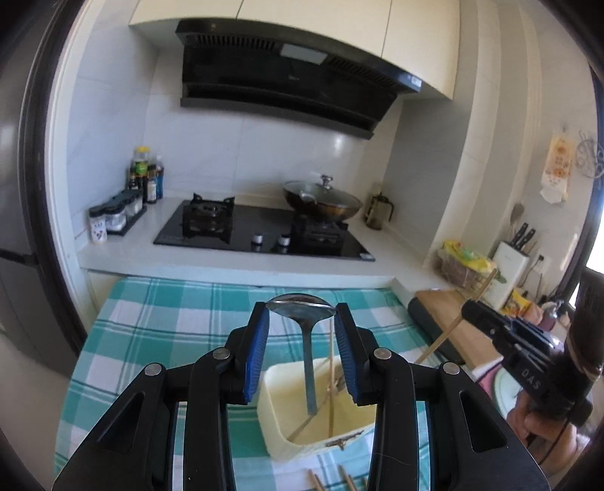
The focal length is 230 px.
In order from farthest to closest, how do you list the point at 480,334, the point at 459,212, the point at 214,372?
1. the point at 459,212
2. the point at 480,334
3. the point at 214,372

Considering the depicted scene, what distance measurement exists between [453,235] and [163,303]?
1072mm

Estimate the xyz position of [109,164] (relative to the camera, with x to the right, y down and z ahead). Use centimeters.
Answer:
(-66.8, -29.8, 57.1)

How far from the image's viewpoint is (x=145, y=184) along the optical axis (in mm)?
800

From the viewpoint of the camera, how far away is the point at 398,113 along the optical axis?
40.18 inches

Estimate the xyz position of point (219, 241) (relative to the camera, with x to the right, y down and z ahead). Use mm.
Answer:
(-251, -28, 694)

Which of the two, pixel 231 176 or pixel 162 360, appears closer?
pixel 162 360

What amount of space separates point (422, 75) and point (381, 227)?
0.783m

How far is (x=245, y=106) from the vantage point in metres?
0.796

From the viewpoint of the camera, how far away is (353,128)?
36.90 inches

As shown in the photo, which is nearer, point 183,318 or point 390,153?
point 183,318

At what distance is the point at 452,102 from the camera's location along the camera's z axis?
2.213ft

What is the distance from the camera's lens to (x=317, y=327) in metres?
0.548

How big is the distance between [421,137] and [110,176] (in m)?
1.302

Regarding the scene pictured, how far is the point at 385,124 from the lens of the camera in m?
1.044

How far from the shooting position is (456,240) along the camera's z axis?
86.9cm

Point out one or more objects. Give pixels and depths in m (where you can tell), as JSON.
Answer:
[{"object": "checked cloth", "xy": [159, 321], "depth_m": 0.436}, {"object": "cream holder", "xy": [279, 427]}]

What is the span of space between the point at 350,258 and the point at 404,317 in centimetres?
27.0
